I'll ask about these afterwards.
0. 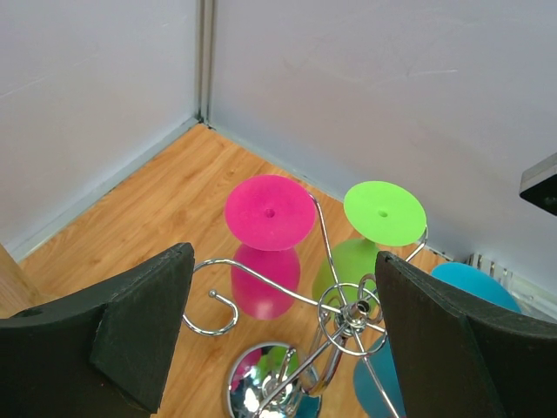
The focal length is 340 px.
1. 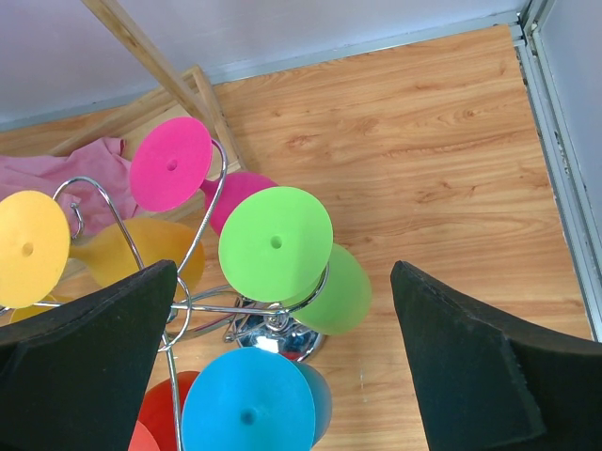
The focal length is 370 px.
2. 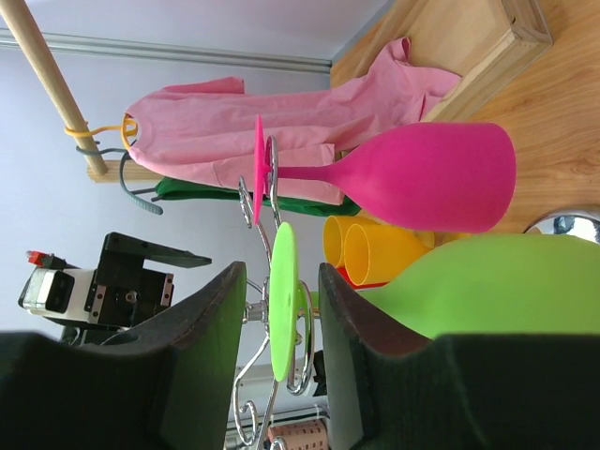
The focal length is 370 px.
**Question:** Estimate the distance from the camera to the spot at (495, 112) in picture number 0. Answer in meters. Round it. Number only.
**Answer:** 0.55

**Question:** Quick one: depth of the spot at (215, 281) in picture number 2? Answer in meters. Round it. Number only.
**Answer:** 0.12

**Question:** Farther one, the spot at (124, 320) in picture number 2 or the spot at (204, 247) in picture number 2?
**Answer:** spot at (204, 247) in picture number 2

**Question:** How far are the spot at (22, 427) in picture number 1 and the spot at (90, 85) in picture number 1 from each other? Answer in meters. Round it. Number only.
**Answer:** 0.83

